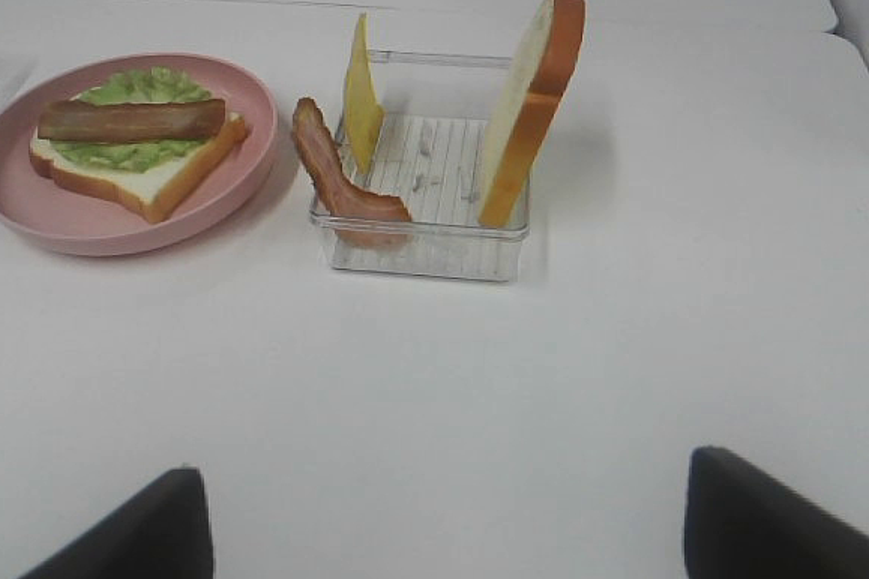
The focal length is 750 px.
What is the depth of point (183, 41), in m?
0.665
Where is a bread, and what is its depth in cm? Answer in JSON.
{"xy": [545, 60], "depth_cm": 41.9}
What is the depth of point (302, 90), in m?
0.618
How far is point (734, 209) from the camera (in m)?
0.523
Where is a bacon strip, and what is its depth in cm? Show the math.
Position in the image: (68, 120)
Edge pixels: (38, 122), (224, 120)
Apparent span = sqrt((224 - 38)^2 + (122 - 120)^2) = 186 px
True span ≈ 12.8 cm
Distance from the camera = focal length * true span / apparent span = 750 * 12.8 / 186 = 51.6 cm
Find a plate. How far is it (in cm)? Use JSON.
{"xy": [54, 218], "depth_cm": 51.3}
